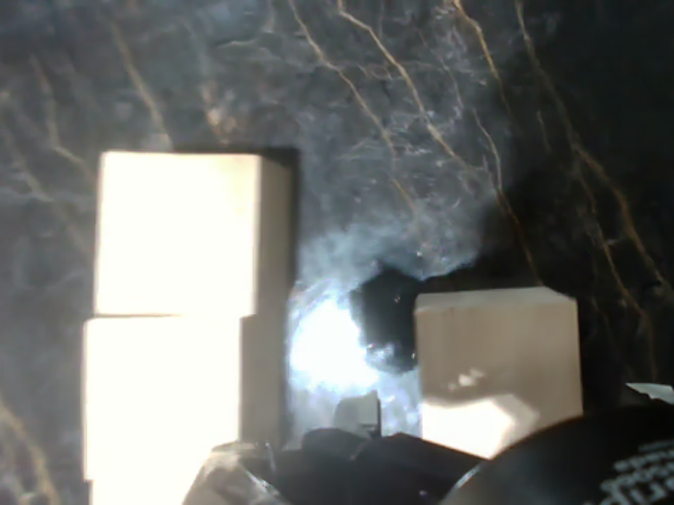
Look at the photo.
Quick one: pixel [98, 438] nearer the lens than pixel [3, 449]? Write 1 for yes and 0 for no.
1
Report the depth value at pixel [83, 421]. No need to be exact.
31 centimeters
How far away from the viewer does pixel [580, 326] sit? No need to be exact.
28 centimeters
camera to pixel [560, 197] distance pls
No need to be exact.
28 centimeters
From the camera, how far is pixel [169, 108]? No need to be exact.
30 centimeters
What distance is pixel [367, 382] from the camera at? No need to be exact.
29 centimeters
